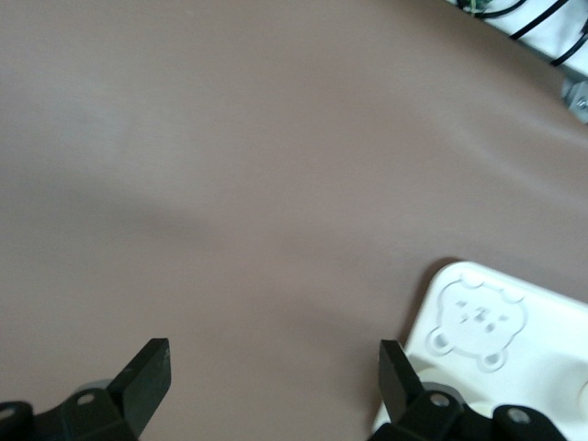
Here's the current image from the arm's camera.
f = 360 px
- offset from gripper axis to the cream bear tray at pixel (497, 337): right 22 cm / down 8 cm
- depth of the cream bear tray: 38 cm
